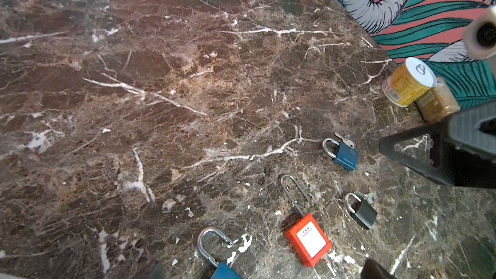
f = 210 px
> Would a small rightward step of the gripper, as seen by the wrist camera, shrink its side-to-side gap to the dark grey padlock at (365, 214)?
yes
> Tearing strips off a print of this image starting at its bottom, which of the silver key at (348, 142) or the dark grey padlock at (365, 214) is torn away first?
the dark grey padlock
